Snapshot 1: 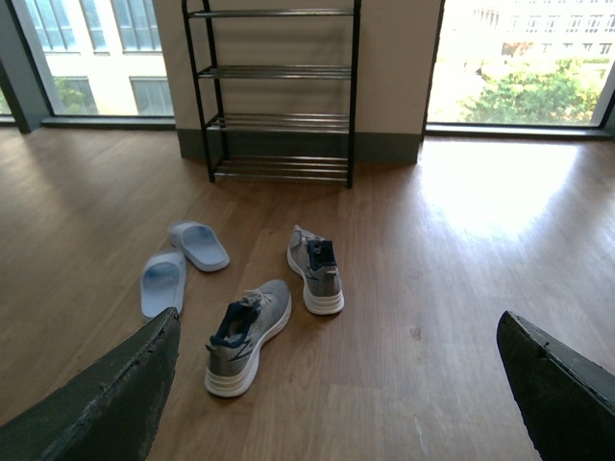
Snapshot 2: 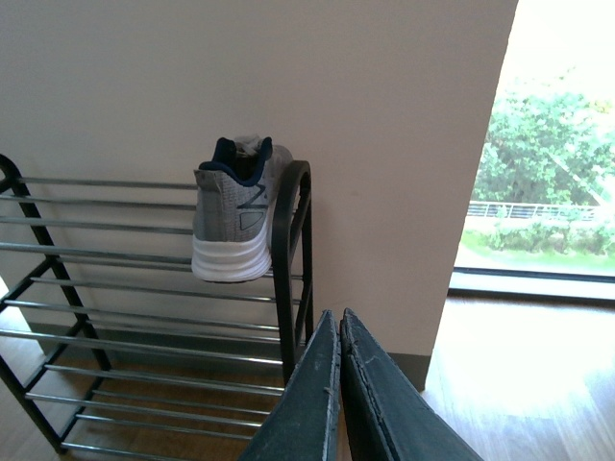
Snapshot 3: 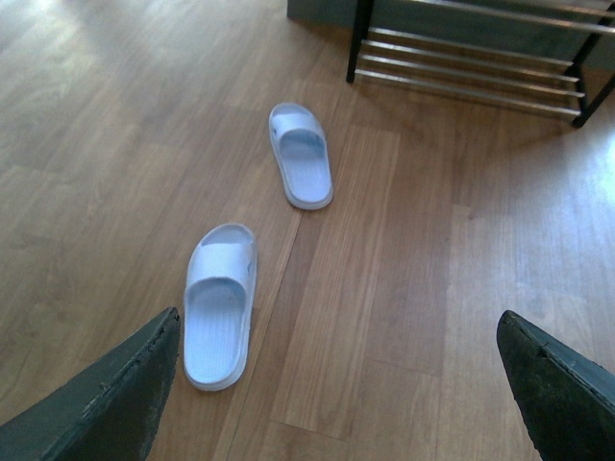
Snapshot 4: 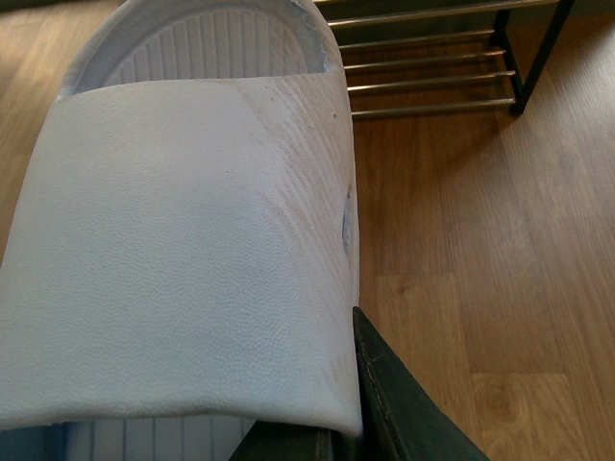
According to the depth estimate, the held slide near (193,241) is 7 cm from the camera.
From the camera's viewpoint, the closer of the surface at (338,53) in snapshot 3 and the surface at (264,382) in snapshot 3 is the surface at (264,382) in snapshot 3.
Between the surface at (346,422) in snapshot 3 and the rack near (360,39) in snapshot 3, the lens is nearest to the surface at (346,422) in snapshot 3.
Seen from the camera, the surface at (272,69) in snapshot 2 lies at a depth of 50 cm.
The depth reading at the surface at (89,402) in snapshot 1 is 7 cm.
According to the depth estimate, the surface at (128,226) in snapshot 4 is 7 cm from the camera.
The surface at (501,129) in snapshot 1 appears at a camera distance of 182 cm.
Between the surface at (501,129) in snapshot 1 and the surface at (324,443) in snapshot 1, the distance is 173 cm.
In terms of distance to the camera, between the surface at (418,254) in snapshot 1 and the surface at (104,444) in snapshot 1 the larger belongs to the surface at (418,254) in snapshot 1.
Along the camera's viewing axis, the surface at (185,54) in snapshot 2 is 50 cm out.
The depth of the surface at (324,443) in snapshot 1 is 61 cm.
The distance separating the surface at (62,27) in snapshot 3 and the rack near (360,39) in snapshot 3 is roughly 75 cm.
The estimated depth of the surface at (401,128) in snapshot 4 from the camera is 62 cm.
